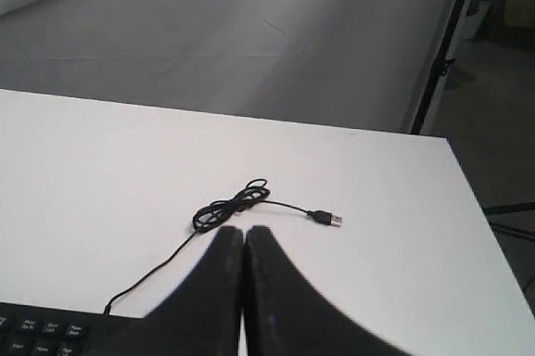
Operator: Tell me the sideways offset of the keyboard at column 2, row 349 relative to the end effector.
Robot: Roughly 185 millimetres left.
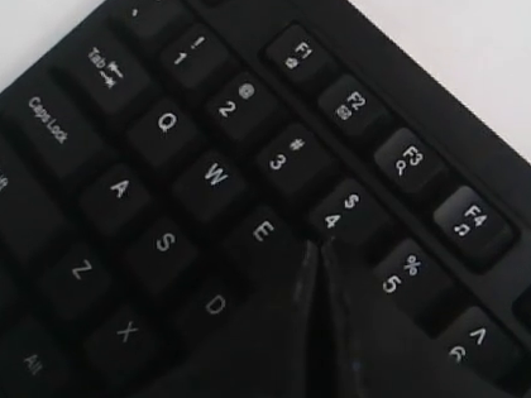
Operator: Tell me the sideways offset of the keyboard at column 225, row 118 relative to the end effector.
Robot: Roughly 22 millimetres left.
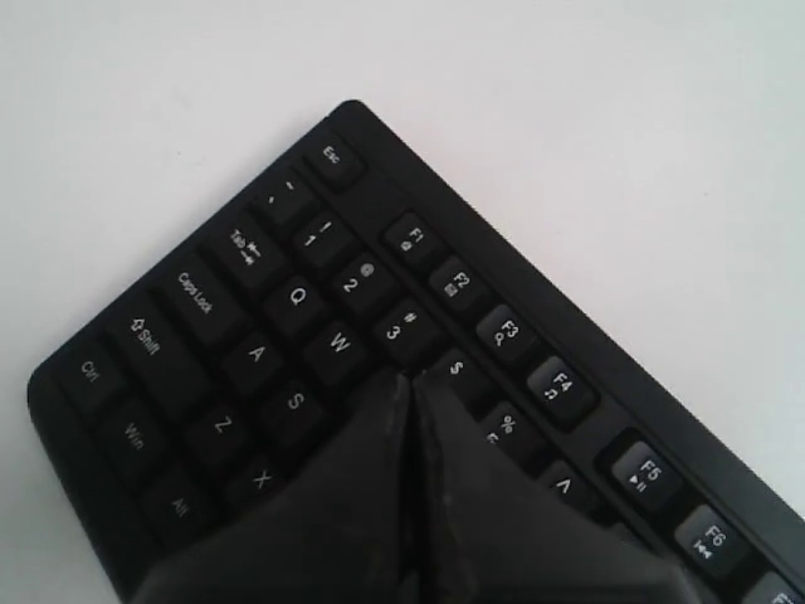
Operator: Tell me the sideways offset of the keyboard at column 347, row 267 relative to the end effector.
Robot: Roughly 17 millimetres left.
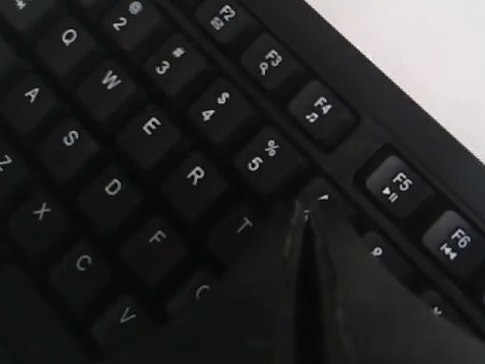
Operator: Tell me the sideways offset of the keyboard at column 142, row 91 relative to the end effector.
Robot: Roughly 45 millimetres left.
